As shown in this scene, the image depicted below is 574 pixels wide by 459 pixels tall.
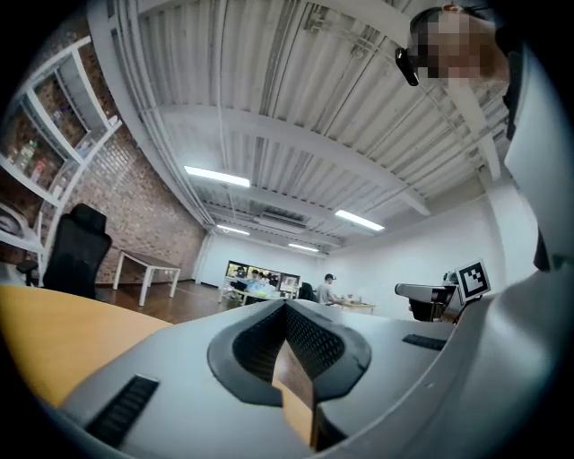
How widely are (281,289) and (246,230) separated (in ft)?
8.932

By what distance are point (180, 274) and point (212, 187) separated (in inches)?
134.80

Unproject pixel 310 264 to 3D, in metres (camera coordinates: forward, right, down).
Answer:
(5.472, 0.971, 1.407)

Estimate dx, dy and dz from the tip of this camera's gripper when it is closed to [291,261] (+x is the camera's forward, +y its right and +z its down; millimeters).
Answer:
(5295, 180, 1215)

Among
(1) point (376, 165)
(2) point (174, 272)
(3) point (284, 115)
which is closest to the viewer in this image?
(3) point (284, 115)

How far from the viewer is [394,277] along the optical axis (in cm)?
268.3

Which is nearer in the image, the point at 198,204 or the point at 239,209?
the point at 198,204

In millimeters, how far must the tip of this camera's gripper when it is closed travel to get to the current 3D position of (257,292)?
2060

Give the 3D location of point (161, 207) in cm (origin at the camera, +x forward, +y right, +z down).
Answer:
(247.5, -291.6, -52.7)

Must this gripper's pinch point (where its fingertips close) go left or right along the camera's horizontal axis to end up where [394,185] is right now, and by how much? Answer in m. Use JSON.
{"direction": "right", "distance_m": 1.679}

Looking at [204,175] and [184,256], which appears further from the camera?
[184,256]

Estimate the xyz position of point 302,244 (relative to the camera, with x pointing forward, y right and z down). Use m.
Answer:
(5.428, 0.622, 0.575)

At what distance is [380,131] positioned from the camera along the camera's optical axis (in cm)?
129.6

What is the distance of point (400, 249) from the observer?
8.879 feet

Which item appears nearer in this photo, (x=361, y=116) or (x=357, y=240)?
(x=361, y=116)

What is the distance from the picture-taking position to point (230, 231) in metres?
5.128

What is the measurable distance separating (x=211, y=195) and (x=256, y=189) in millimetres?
1788

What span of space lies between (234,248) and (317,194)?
152.89 inches

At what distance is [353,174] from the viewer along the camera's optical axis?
2.105 m

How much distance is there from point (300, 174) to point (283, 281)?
4.321m

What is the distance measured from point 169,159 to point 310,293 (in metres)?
3.628

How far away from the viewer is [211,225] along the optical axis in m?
5.032

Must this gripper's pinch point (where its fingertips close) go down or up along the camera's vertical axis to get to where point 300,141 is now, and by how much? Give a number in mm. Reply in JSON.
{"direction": "up", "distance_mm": 1158}

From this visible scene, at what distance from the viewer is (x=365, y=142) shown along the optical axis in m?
1.523

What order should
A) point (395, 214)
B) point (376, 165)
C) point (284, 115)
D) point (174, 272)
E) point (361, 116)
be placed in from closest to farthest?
1. point (361, 116)
2. point (284, 115)
3. point (376, 165)
4. point (395, 214)
5. point (174, 272)

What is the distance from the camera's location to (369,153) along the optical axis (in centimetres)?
166.0

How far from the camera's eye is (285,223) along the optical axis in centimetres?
388.7
